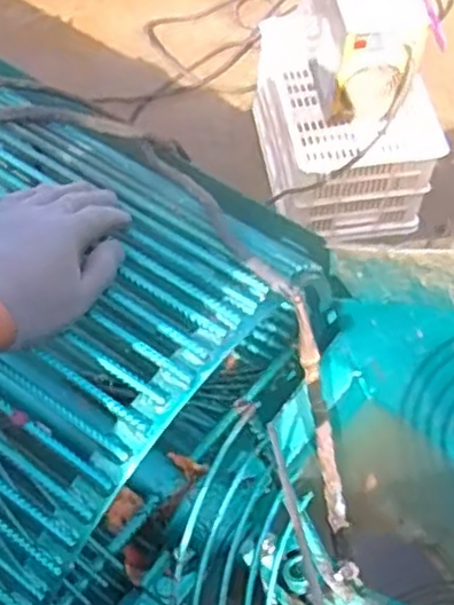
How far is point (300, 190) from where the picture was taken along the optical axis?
170.9 cm

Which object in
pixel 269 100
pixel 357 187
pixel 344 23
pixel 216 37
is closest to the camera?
pixel 344 23

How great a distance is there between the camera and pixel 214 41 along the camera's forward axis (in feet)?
7.319

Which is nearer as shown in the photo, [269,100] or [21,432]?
[21,432]

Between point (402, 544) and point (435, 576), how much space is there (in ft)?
0.211

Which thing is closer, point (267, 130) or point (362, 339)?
point (362, 339)

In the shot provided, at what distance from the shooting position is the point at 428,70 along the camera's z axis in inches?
88.84

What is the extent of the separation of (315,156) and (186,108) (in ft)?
1.799

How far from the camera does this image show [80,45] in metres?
2.199

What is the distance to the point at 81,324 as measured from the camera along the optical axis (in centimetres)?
55.6

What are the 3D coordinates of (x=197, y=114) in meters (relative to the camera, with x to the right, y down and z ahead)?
(-0.081, -0.489, 2.074)

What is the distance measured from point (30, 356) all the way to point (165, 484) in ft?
0.843

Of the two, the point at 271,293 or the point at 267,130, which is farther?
the point at 267,130

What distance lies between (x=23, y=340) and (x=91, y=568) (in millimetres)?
264

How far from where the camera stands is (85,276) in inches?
21.46

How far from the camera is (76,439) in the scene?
0.527 meters

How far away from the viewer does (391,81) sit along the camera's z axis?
5.219 feet

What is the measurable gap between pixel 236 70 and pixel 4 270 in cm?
175.7

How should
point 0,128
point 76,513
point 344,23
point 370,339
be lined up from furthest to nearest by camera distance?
point 344,23
point 370,339
point 0,128
point 76,513

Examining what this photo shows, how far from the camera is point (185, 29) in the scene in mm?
2275

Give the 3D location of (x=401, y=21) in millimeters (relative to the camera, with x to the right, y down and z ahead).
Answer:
(319, -518, 1529)

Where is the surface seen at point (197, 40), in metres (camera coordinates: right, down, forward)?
(-0.087, -0.726, 2.233)

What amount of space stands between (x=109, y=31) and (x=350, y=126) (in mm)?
942
